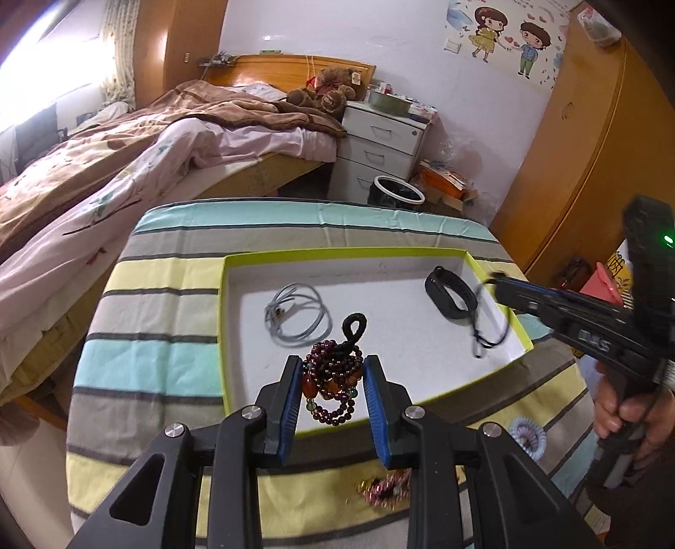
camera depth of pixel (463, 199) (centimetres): 131.1
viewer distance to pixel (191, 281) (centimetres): 22.0
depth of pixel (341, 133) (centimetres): 107.1
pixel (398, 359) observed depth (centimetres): 20.9
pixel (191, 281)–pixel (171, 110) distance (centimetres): 175.5
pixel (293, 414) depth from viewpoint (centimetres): 8.5
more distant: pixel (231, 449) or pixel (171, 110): pixel (171, 110)
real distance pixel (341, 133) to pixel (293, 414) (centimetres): 128.4
